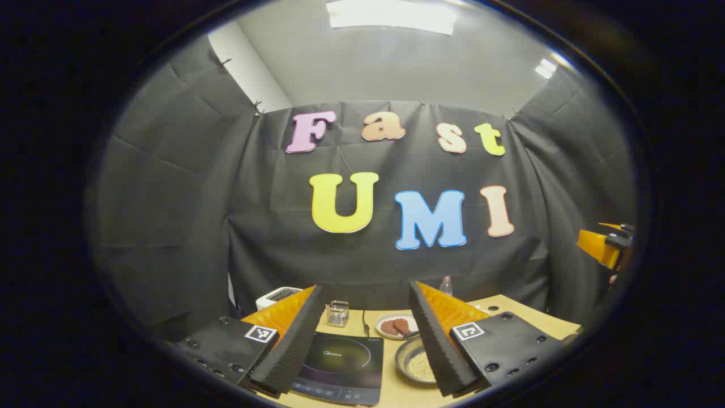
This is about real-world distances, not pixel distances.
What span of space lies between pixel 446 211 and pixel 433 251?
0.781ft

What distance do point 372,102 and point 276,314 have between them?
133.4 centimetres

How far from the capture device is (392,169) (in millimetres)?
932

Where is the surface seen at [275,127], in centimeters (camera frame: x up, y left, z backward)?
(62.6, 59.9, -103.7)

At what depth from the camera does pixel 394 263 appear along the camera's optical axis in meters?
0.822

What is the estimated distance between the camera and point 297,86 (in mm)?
1928

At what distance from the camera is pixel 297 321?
8.4 cm

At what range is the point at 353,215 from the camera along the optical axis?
880mm

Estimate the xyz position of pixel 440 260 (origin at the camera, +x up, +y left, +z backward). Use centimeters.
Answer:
(-30.0, -39.0, -80.2)

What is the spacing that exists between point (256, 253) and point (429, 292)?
0.988 meters

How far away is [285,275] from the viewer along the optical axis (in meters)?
0.826

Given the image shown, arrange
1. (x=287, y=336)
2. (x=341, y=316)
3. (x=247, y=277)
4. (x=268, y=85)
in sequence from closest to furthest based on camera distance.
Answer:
(x=287, y=336) → (x=341, y=316) → (x=247, y=277) → (x=268, y=85)

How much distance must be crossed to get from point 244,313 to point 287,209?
0.829 m

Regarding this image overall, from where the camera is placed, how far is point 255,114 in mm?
1086

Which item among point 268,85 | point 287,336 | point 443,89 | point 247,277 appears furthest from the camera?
point 443,89

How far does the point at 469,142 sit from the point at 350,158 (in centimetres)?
77.5

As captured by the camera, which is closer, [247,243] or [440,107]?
[247,243]

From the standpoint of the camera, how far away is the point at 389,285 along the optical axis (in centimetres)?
80.0

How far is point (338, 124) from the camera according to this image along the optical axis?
1.024 meters

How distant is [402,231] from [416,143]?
0.575m

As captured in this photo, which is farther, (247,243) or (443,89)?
(443,89)

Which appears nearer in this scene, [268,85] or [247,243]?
[247,243]

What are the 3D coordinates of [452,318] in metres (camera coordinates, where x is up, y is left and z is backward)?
(-0.076, -0.054, -0.079)
